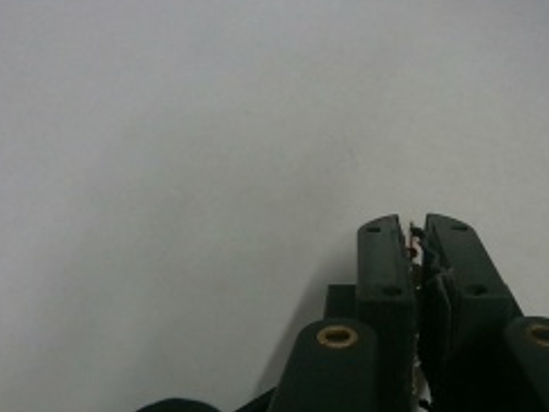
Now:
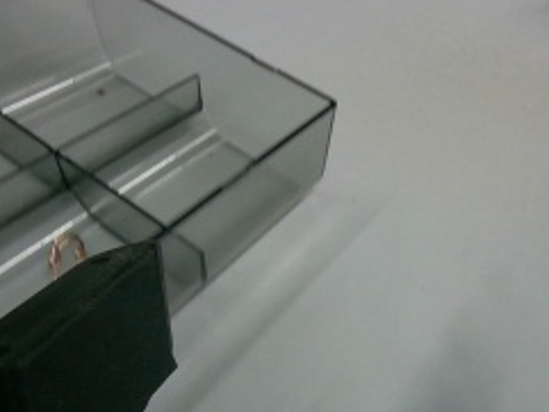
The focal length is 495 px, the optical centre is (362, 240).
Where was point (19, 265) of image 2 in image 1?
out of view
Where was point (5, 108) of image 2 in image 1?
out of view
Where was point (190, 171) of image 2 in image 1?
out of view
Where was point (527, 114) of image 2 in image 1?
hidden
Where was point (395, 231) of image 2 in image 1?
out of view
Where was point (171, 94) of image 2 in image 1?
out of view
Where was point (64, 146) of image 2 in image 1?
out of view
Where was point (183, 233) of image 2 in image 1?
out of view
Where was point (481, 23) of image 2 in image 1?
[312, 56]
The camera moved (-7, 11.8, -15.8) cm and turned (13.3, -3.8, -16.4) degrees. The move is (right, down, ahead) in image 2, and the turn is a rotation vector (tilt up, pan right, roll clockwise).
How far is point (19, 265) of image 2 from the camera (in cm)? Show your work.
Same point in image 1: out of view, so can't triangulate
Depth by eye ≈ 15.1 cm
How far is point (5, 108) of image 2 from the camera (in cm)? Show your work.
Same point in image 1: out of view, so can't triangulate
Depth by eye ≈ 19.1 cm
